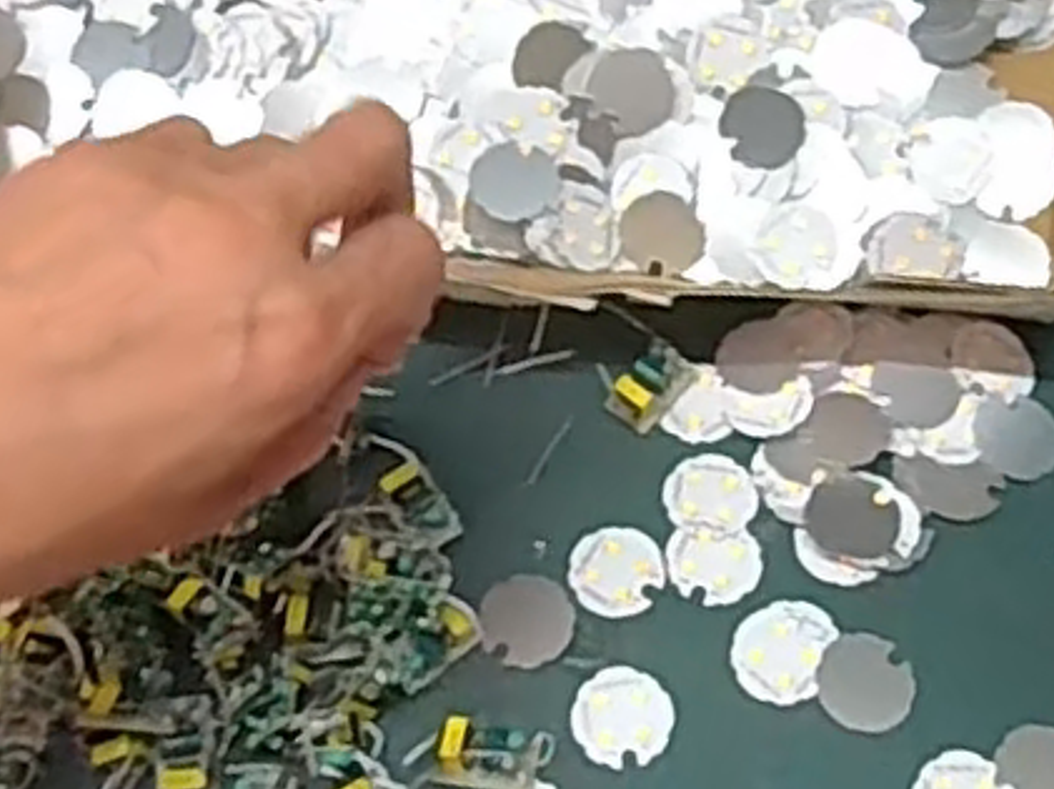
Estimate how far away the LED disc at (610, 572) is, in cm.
39.1
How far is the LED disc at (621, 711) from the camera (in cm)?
37.1
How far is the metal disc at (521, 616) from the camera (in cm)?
38.5
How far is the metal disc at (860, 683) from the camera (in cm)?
37.3
